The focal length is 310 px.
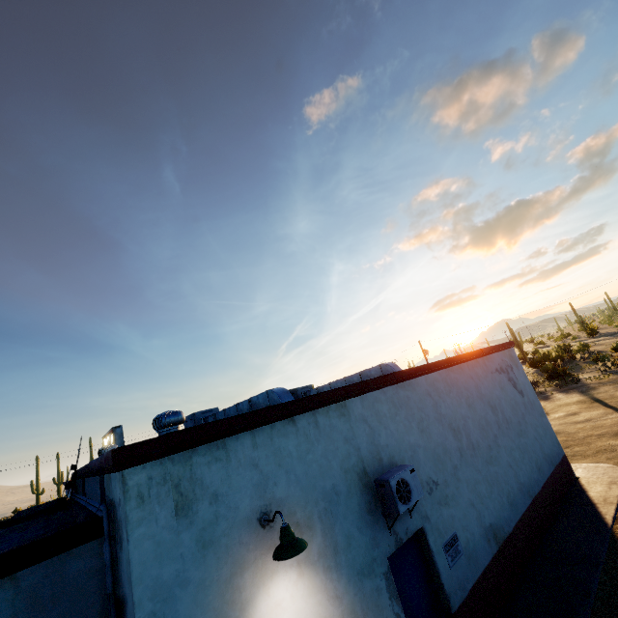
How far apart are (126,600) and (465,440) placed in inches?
294

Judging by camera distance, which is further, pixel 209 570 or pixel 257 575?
pixel 257 575

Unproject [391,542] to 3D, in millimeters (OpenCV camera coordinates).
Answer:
(1432, 4045, 5359)

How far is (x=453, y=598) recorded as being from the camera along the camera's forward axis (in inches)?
223

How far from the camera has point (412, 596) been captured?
5371 millimetres

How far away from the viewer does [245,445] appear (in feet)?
14.9

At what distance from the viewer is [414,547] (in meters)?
5.80

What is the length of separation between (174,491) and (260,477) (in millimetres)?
1187

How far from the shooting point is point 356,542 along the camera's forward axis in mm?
4977

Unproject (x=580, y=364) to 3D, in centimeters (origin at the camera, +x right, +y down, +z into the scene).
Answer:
(3291, 672, 3741)

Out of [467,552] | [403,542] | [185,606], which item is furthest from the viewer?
[467,552]

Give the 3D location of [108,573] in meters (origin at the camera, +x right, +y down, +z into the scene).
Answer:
(-2.46, 3.24, 3.79)

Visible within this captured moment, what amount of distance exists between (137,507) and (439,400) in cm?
688

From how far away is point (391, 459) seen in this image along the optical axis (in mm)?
6133

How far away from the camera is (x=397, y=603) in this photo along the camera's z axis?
496 cm

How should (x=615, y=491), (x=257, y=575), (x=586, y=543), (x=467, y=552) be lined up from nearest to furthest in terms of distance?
(x=257, y=575), (x=467, y=552), (x=586, y=543), (x=615, y=491)

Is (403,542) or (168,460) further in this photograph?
(403,542)

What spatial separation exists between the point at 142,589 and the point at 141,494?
897 mm

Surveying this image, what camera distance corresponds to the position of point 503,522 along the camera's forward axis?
742cm

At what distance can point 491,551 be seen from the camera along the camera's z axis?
6746 mm

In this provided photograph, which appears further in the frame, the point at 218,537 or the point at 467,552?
the point at 467,552

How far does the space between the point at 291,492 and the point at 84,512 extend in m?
3.95

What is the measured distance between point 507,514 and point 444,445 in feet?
8.39
